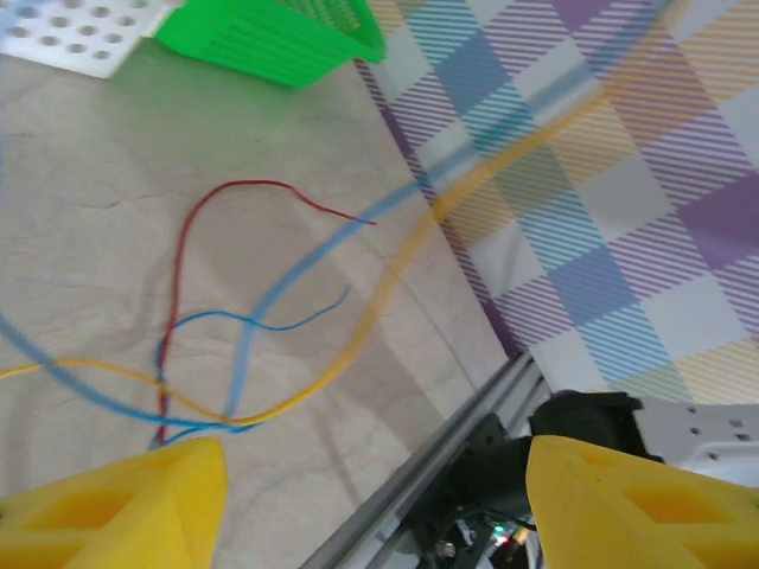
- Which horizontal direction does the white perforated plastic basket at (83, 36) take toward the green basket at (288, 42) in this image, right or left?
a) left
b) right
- b) right
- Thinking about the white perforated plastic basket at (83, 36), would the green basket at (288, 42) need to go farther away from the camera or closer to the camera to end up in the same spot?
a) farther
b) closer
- b) closer
